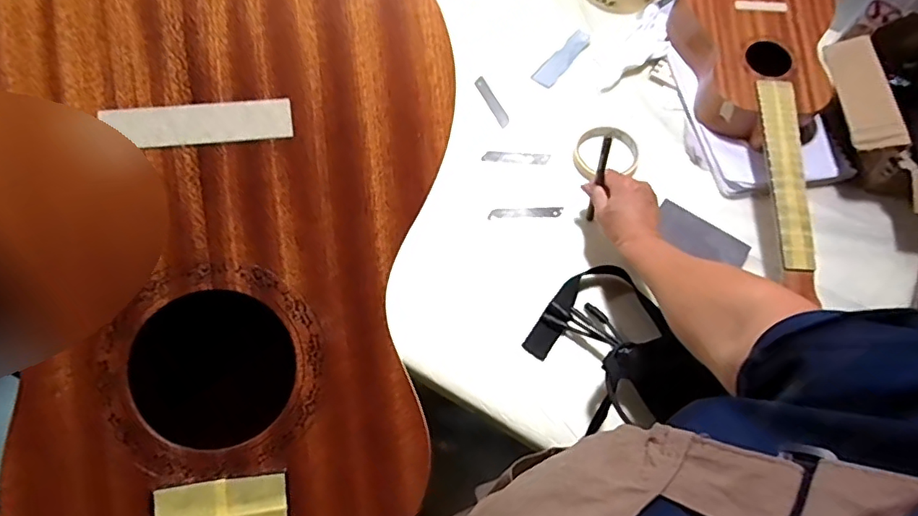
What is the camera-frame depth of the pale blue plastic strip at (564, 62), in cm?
82.3
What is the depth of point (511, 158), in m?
0.741
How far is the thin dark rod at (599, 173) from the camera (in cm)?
65.2
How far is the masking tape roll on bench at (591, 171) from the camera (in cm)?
72.6
